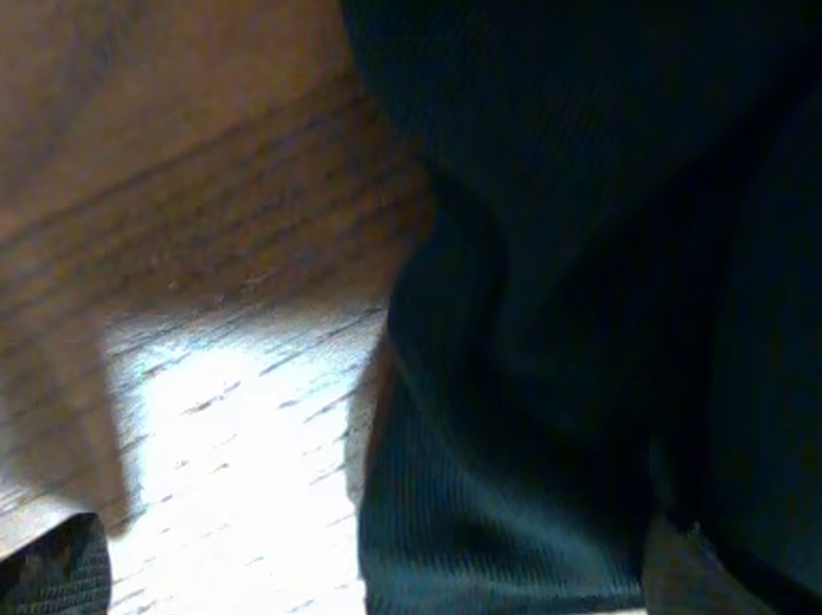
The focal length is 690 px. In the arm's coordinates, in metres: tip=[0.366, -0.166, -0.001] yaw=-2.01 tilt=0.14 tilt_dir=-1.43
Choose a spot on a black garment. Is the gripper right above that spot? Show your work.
Black garment: pixel (656, 254)
Going straight down, the gripper lands at: (365, 543)
Error right in the picture ≈ 0.036 m
Error up in the picture ≈ 0.043 m
Picture right, in the arm's axes = (cos(yaw), sin(yaw)) = (cos(-2.01), sin(-2.01)) = (-0.425, -0.905)
Picture up, in the arm's axes = (-sin(yaw), cos(yaw)) = (0.905, -0.425)
Move = error right × picture right + error up × picture up = 0.036 × (-0.425, -0.905) + 0.043 × (0.905, -0.425) = (0.024, -0.051) m
Target = tip + move = (0.366, -0.166) + (0.024, -0.051) = (0.390, -0.217) m
Distance to move = √(0.024² + (-0.051)²) = 0.056 m
Lined up (within 0.02 m)? 0.056 ≥ 0.02, so no
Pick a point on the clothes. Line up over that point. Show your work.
Clothes: pixel (718, 254)
Going straight down, the gripper lands at: (365, 543)
Error right in the picture ≈ 0.045 m
Error up in the picture ≈ 0.042 m
Picture right, in the arm's axes = (cos(yaw), sin(yaw)) = (cos(-2.01), sin(-2.01)) = (-0.425, -0.905)
Picture up, in the arm's axes = (-sin(yaw), cos(yaw)) = (0.905, -0.425)
Move = error right × picture right + error up × picture up = 0.045 × (-0.425, -0.905) + 0.042 × (0.905, -0.425) = (0.019, -0.059) m
Target = tip + move = (0.366, -0.166) + (0.019, -0.059) = (0.385, -0.225) m
Distance to move = √(0.019² + (-0.059)²) = 0.062 m
Lined up to begin with (within 0.02 m)? 0.062 ≥ 0.02, so no
